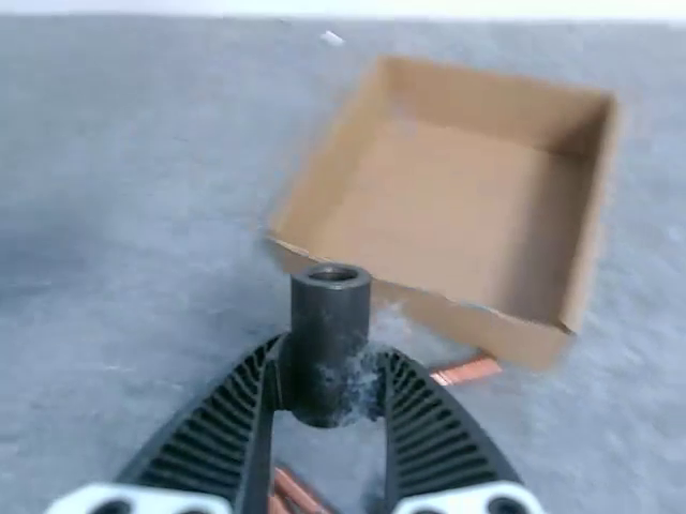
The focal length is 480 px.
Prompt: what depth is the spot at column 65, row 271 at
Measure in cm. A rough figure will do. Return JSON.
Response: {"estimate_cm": 32}

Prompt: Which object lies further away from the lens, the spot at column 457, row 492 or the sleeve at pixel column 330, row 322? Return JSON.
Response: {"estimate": "sleeve at pixel column 330, row 322"}

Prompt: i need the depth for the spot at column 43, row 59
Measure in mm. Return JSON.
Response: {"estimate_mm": 469}

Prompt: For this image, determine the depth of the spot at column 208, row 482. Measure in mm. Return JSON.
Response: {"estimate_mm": 81}

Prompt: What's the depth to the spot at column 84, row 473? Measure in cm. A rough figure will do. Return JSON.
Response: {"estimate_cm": 25}

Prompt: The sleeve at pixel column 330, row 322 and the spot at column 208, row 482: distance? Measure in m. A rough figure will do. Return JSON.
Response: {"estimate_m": 0.04}

